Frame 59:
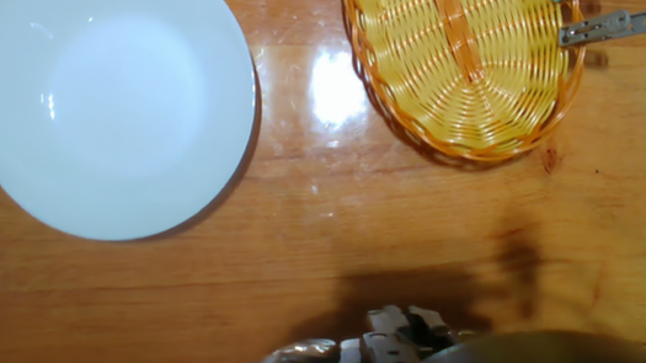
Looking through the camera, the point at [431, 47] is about 405 mm away.
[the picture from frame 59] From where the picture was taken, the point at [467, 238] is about 419 mm away.
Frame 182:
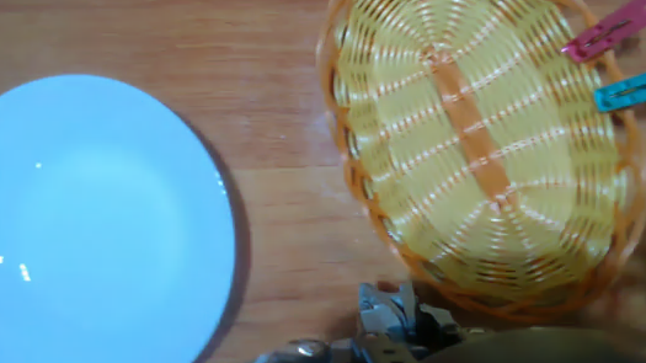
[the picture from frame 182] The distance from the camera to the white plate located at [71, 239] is 361 mm.
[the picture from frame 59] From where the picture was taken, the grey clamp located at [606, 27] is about 344 mm away.
